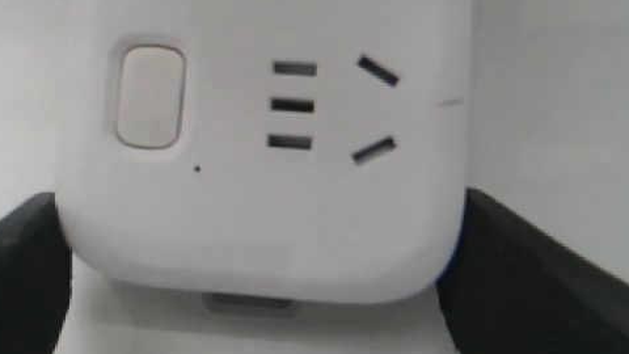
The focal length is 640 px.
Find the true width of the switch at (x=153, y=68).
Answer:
1.1 centimetres
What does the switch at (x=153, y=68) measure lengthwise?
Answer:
1.8 centimetres
